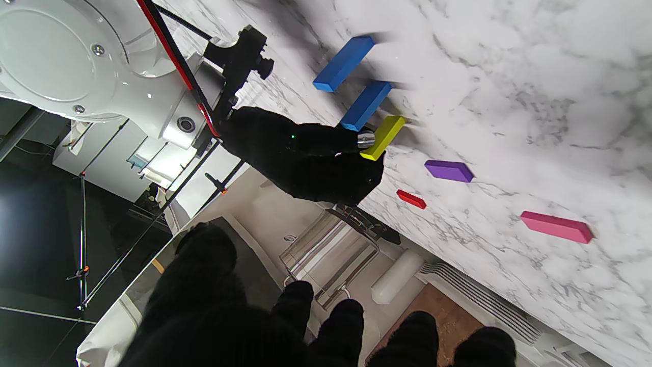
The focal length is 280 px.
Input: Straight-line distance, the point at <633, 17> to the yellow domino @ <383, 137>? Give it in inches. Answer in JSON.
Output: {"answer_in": 6.3}
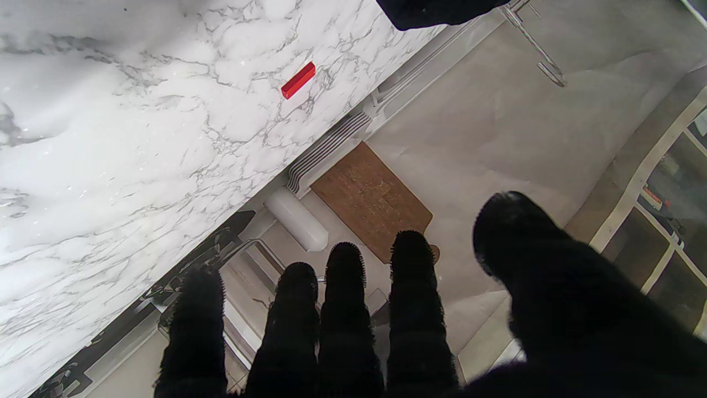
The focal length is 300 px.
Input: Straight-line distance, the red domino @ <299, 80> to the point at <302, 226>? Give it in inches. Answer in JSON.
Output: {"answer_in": 15.2}
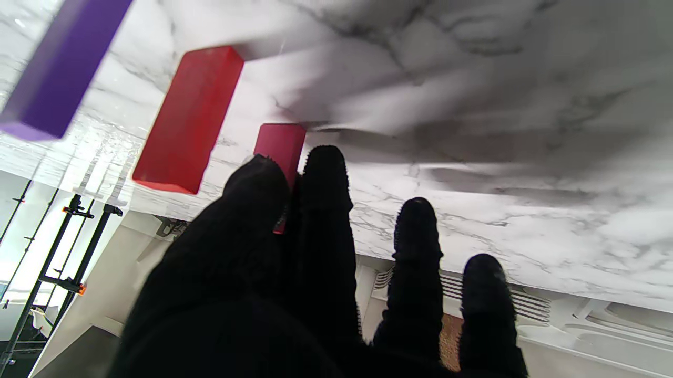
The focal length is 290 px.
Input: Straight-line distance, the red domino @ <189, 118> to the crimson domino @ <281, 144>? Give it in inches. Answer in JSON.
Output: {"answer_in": 1.7}
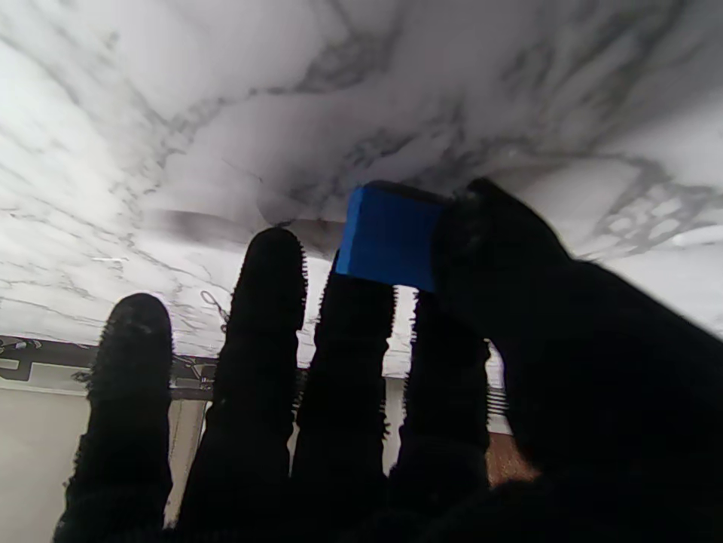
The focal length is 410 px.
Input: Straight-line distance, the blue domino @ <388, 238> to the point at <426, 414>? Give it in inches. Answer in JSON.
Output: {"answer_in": 2.1}
